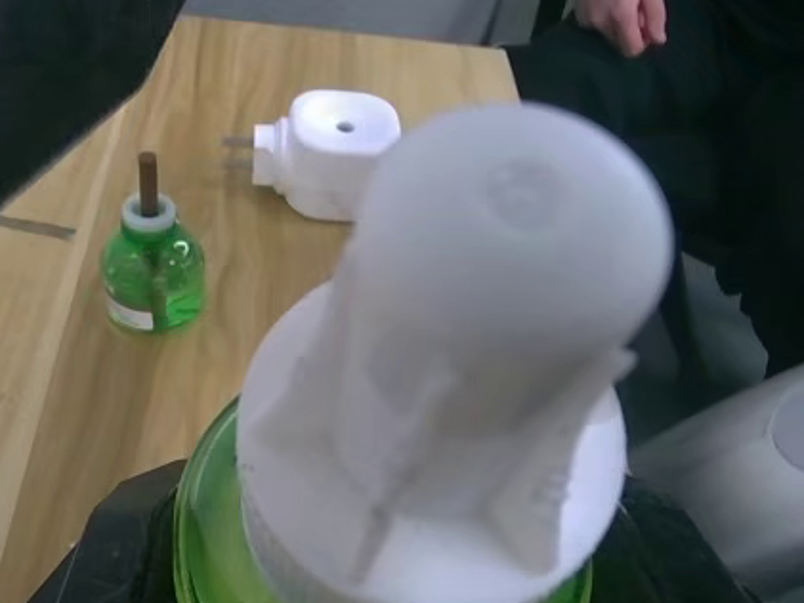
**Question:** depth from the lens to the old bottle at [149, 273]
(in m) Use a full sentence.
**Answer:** From where the picture was taken, the old bottle at [149, 273] is about 0.302 m away.

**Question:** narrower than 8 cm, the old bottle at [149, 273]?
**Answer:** yes

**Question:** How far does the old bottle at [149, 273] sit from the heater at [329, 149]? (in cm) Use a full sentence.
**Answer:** Going straight from the heater at [329, 149] to the old bottle at [149, 273] covers 10.8 cm.

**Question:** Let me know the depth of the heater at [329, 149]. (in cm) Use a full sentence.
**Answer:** Relative to the camera, the heater at [329, 149] sits at a depth of 34.6 cm.

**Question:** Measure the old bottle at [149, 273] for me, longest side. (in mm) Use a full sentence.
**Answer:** Tip to tip, the old bottle at [149, 273] measures about 73 mm.

